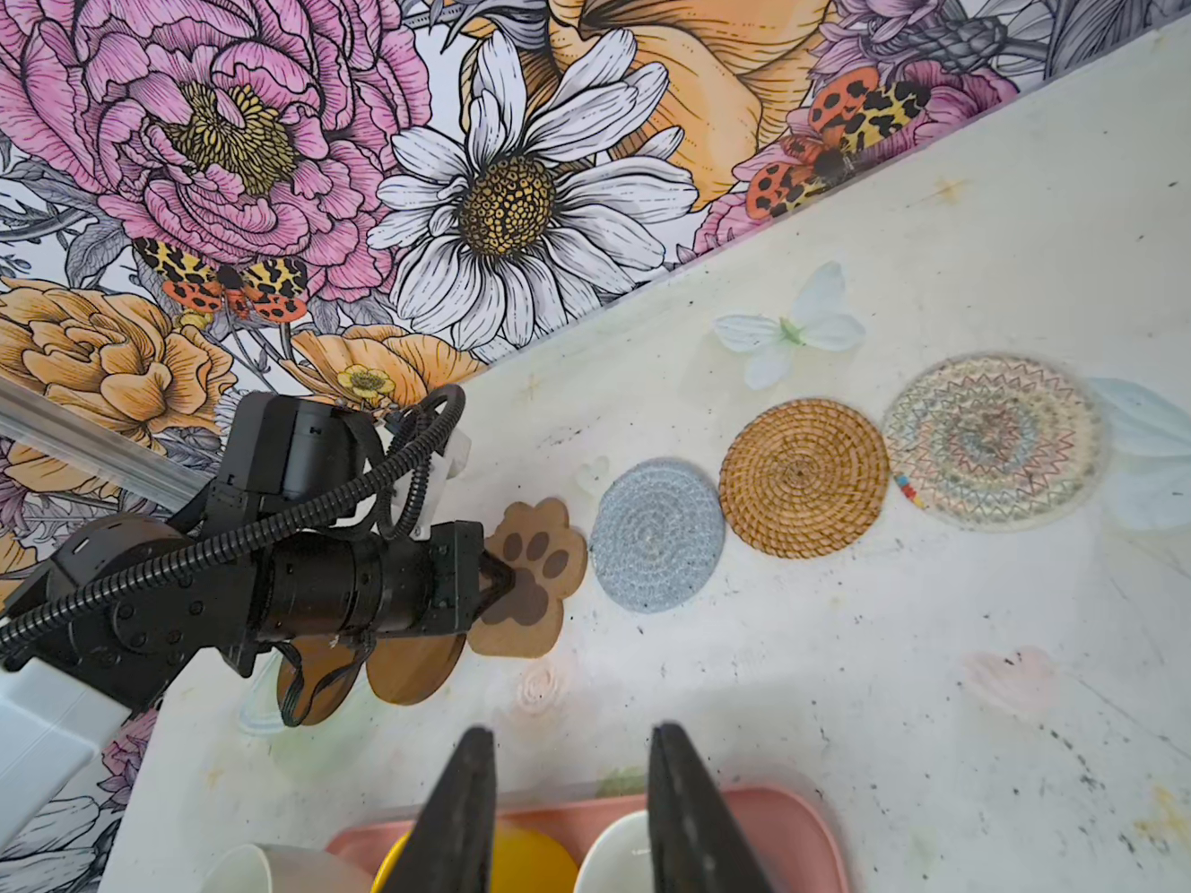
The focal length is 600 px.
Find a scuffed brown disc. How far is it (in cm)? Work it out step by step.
Location: (804, 473)
Edge pixels: (719, 478), (889, 478)
Size in pixels = 889 − 719 = 170 px
Physical size ≈ 10.5 cm
Distance from the camera = focal length × physical size / size in pixels = 600 × 10.5 / 170 = 37.1 cm
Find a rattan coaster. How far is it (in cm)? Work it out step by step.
Location: (995, 436)
Edge pixels: (975, 355), (1019, 529)
Size in pixels = √((1019 − 975)² + (529 − 355)²) = 179 px
Physical size ≈ 10.4 cm
Distance from the camera = focal length × physical size / size in pixels = 600 × 10.4 / 179 = 34.9 cm
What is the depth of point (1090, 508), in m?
0.305
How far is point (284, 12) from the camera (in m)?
0.424
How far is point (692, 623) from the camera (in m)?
0.392
